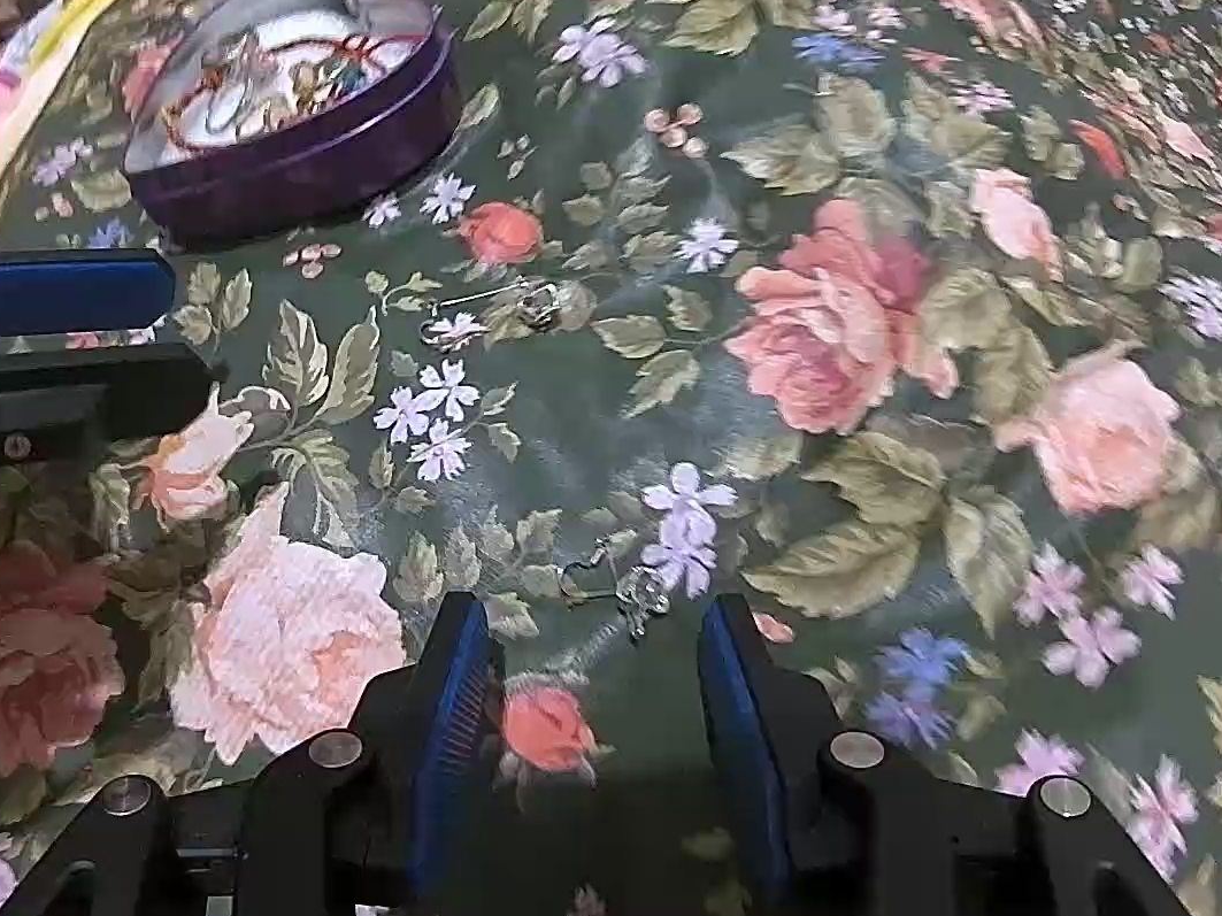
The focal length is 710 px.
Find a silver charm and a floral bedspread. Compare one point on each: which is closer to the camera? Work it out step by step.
Silver charm: pixel (643, 598), depth ≈ 14.2 cm
Floral bedspread: pixel (885, 146), depth ≈ 16.2 cm
Comparison: 14.2 < 16.2
Closer to the camera: silver charm
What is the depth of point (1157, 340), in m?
0.122
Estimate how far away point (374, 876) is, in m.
0.057
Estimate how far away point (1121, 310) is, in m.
0.137
